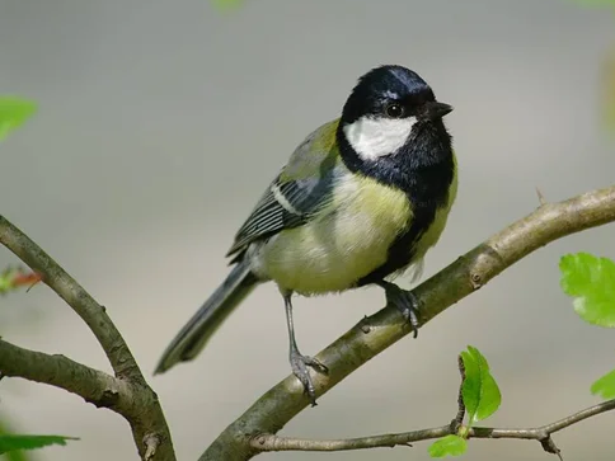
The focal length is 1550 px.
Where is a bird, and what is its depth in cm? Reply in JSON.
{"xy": [342, 212], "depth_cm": 55.1}
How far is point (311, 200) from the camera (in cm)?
56.3
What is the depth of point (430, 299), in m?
0.465
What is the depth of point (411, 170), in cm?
54.9
